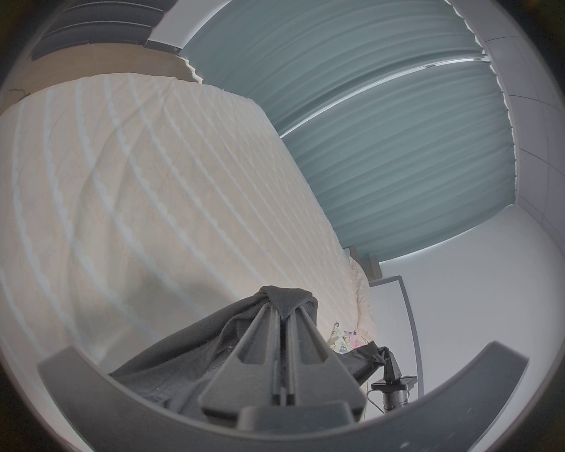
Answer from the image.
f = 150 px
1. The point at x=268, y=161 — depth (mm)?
The point at x=268, y=161 sits about 667 mm away.
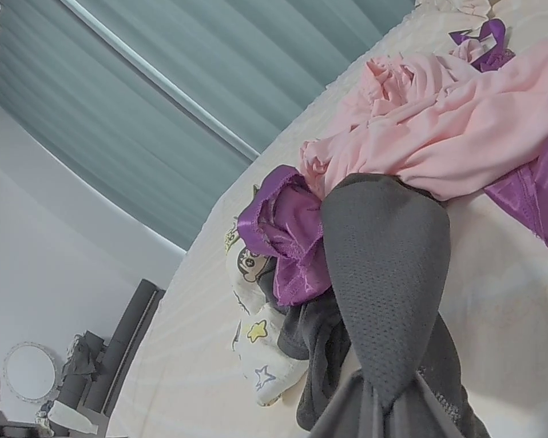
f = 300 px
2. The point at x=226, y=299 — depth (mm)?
The point at x=226, y=299 sits about 550 mm away.
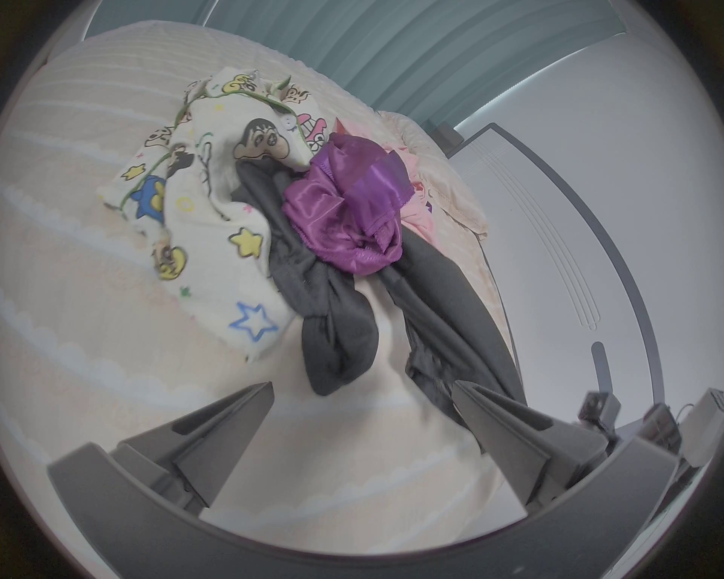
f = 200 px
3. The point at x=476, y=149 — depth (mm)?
The point at x=476, y=149 sits about 814 mm away.
